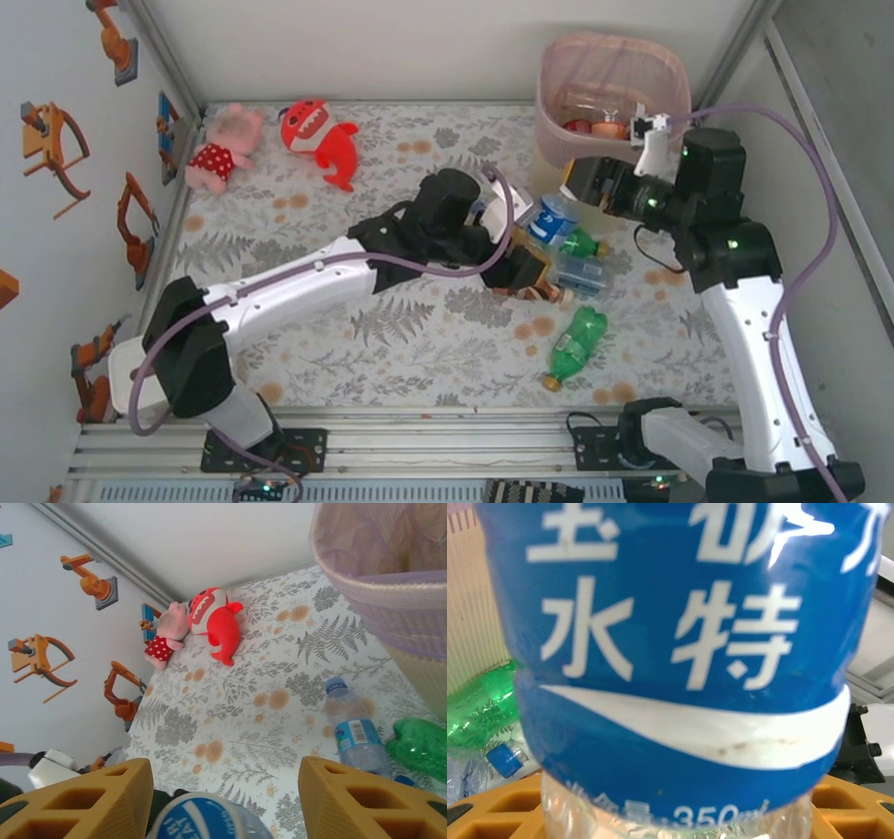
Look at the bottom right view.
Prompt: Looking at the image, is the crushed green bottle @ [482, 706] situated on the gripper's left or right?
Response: left

